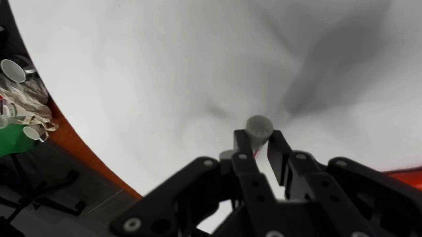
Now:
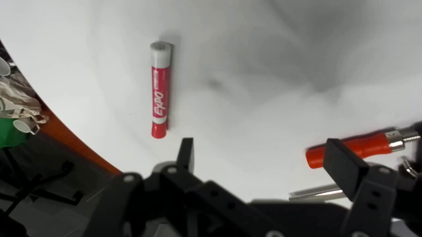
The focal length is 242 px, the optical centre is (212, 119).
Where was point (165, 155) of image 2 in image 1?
hidden
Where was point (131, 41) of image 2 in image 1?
[162, 55]
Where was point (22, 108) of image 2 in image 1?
[33, 115]
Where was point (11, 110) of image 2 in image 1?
[22, 117]
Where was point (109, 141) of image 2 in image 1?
[126, 158]
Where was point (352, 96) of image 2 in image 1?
[402, 125]
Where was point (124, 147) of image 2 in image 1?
[141, 165]
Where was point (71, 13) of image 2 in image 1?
[102, 24]
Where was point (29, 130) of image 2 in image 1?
[38, 137]
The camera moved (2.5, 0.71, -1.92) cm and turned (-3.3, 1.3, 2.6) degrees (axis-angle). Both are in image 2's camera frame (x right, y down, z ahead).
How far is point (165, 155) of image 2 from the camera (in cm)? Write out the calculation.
Match in image 1: hidden, so can't triangulate
Estimated depth ≈ 33.6 cm
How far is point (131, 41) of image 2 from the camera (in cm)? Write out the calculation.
Match in image 1: (162, 55)
Lens distortion: small
With the camera's turn undone = (162, 55) rotated by (3.3, -1.3, -2.6) degrees = (152, 42)
Disparity in x = 152 − 131 = 21 px
Pixels from centre = 152 − 212 = -60 px
Depth = (focal length × move right − pixels from centre × move ahead) ÷ disparity = (242 × 2.5 − (-60) × (-1.92)) ÷ 21 = (605 − 115.2) ÷ 21 = 489.8 ÷ 21 = 23.3 cm
